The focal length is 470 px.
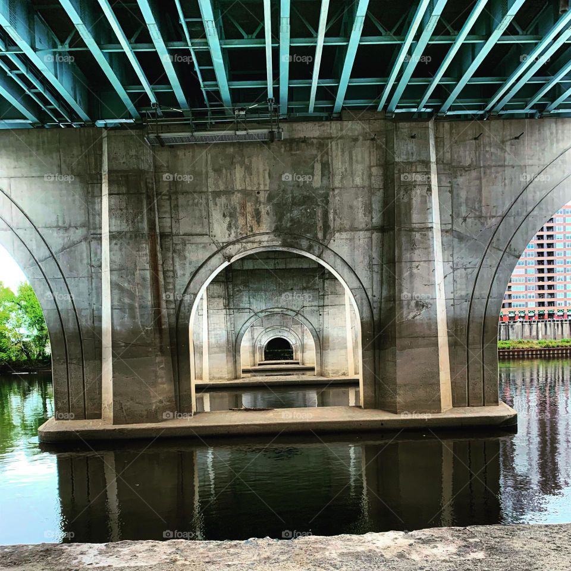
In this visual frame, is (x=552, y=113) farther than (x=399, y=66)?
Yes

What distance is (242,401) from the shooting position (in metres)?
19.2

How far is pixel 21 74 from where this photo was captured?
10875mm

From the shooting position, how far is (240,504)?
812 cm

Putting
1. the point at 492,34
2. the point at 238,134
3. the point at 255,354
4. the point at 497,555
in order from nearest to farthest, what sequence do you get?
the point at 497,555, the point at 492,34, the point at 238,134, the point at 255,354

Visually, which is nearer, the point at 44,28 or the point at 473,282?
the point at 44,28

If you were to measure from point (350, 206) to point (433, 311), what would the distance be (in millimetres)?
3650

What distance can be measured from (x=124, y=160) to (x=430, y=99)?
8503 mm

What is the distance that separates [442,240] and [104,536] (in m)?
10.5

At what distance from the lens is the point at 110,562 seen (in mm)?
5434

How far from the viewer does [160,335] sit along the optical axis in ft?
42.2

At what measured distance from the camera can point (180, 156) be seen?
12984mm

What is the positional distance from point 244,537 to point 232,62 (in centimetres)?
1093

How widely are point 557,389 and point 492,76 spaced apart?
12.6m

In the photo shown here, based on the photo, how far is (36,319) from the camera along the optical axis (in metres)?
47.3

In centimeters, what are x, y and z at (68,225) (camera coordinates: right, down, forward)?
(-596, -164, 1297)

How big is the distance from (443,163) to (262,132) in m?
5.10

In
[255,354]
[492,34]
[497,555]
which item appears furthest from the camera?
[255,354]

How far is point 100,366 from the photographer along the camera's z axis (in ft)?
42.7

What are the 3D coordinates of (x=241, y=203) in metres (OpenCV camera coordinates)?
(-1.22, -2.28, 13.04)

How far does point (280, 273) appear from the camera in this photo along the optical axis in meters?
25.9

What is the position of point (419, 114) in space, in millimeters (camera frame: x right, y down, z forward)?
(3830, -4905, 13539)

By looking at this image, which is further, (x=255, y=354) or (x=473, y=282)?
(x=255, y=354)
